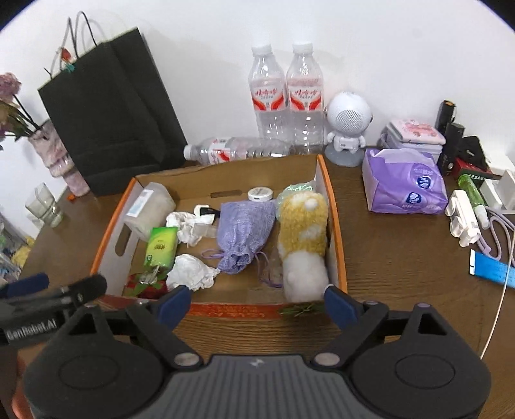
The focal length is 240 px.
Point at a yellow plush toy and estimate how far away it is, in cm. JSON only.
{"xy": [301, 242], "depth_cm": 26.2}
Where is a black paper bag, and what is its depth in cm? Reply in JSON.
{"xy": [109, 109], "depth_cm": 32.3}
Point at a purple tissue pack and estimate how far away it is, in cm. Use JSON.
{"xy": [403, 180], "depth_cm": 30.2}
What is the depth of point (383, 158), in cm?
31.3
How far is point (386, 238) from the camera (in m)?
0.32
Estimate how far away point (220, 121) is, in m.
0.47
